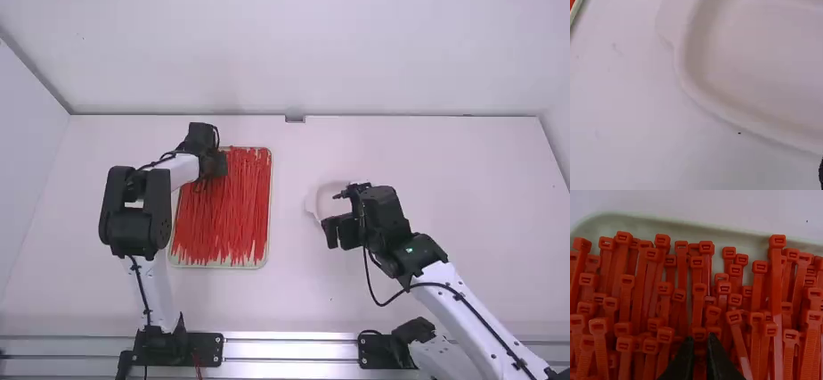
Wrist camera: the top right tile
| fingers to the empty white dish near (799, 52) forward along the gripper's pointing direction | 16 centimetres. |
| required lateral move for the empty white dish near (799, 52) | Right. |
